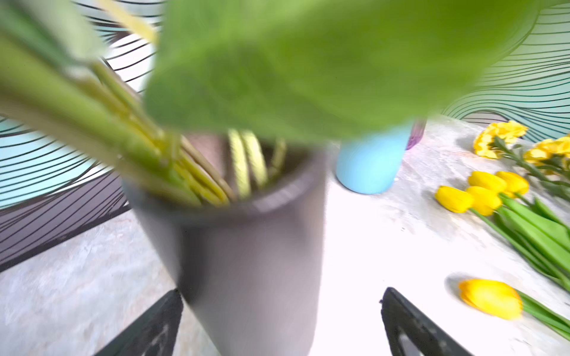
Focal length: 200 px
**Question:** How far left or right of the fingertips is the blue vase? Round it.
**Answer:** right 5 inches

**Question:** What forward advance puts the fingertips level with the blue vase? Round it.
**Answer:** approx. 9 inches

